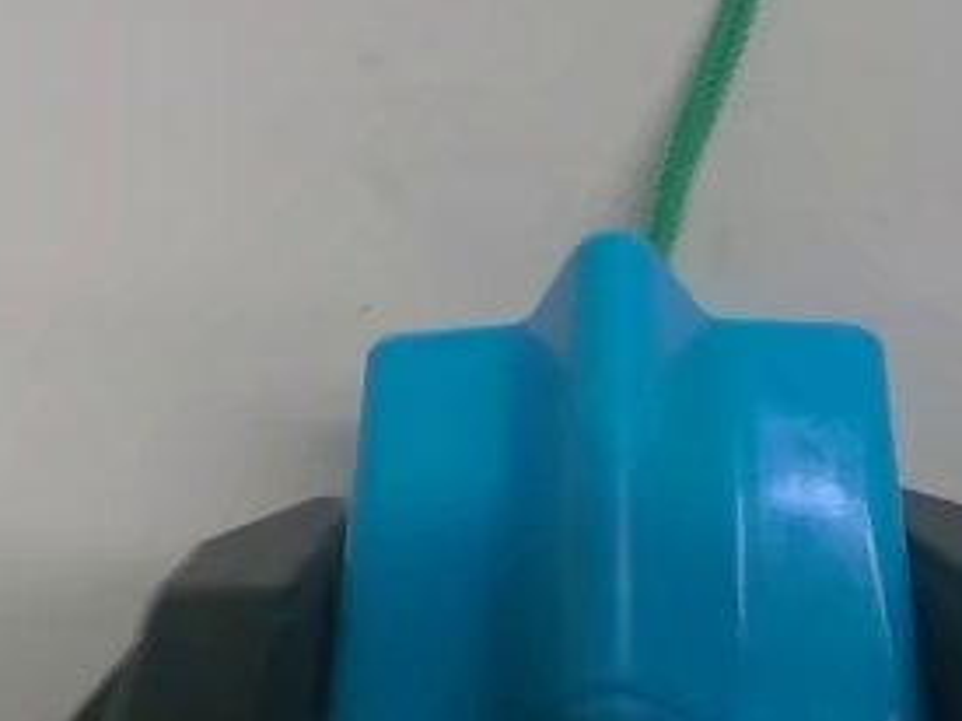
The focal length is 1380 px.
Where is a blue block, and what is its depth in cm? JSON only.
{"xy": [627, 579], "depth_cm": 7.1}
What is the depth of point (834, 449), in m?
0.081
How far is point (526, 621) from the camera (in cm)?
7.6
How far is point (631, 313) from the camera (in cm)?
7.9
